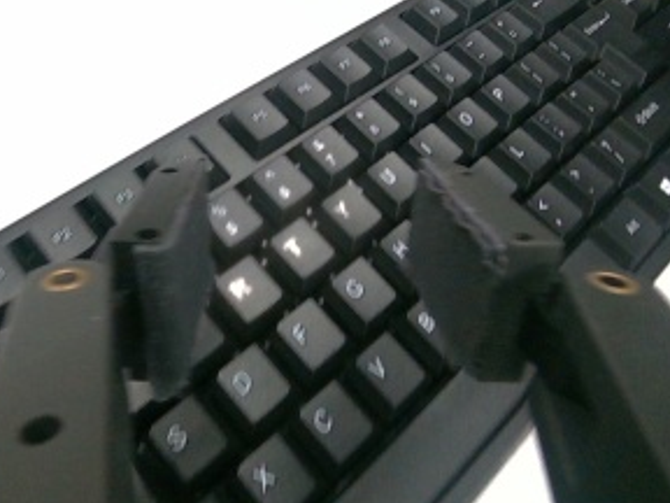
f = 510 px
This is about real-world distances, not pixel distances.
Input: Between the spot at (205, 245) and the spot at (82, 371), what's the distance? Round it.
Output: roughly 5 cm
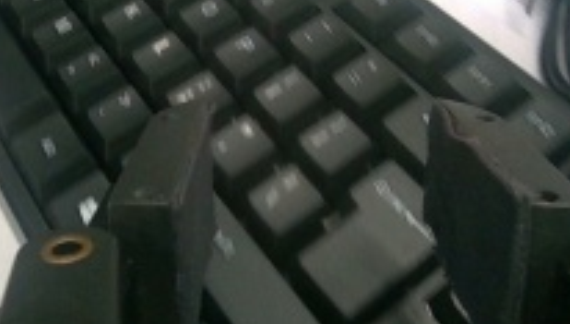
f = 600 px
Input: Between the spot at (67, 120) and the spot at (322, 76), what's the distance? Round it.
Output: roughly 7 cm
